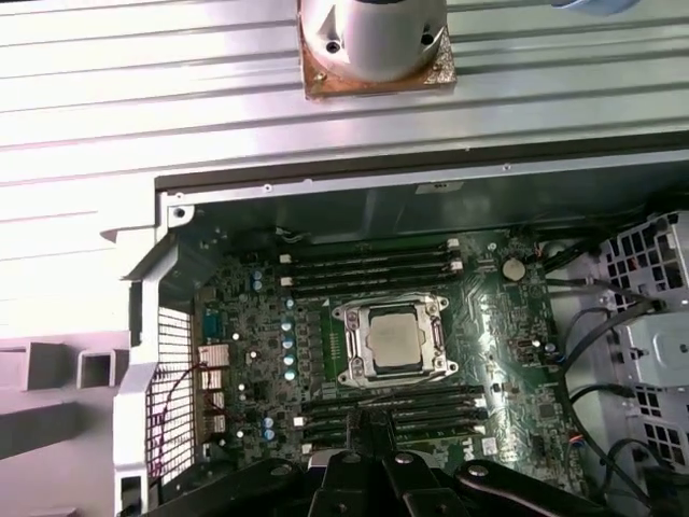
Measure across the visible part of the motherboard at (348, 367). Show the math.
Real size ≈ 30.2 cm
Edge pixels: (198, 372), (561, 360)
Size in the image = √((561 − 198)² + (372 − 360)²) = 363 px
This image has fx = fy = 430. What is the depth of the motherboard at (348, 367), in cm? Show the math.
Distance from the camera = focal length × real size / size in the image = 430 × 30.2 / 363 = 35.8 cm
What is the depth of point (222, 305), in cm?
38.0
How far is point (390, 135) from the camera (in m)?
0.433
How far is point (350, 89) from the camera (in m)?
0.435
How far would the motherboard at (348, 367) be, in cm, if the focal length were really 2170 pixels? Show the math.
Distance from the camera = focal length × real size / size in the image = 2170 × 30.2 / 363 = 180.5 cm
